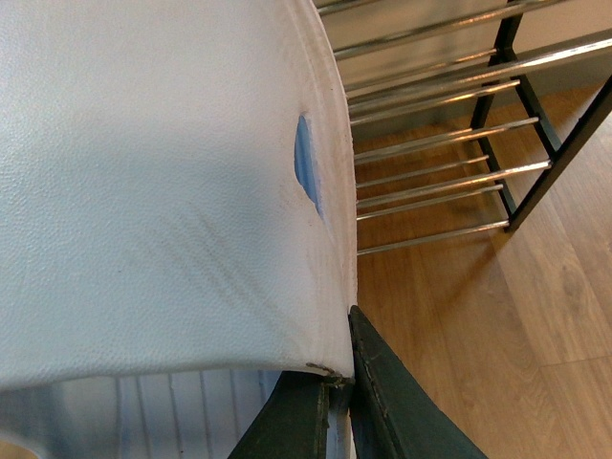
Please compute the straight-line distance between the point at 412,348 and the point at 591,386.
Options: 11.6 cm | 21.8 cm
Answer: 21.8 cm
Can you tell if the point at 412,348 is more than 100 cm away from the camera?
Options: No | Yes
Answer: No
From where this photo was taken, how far away is the point at 131,27?
Options: 12.9 cm | 7.1 cm | 3.9 cm
Answer: 7.1 cm
Which one is closer up, the point at 591,386 or the point at 209,309?
Options: the point at 591,386 | the point at 209,309
Answer: the point at 209,309
How far apart, point to point, are the point at 112,180 and the point at 294,210?
Options: 1.6 cm | 3.2 cm
Answer: 3.2 cm
depth of the point at 294,210
Options: 7.3 cm | 14.8 cm
Answer: 7.3 cm
what is distance of the point at 112,180 to the camera
Options: 6.2 cm | 9.2 cm
Answer: 6.2 cm
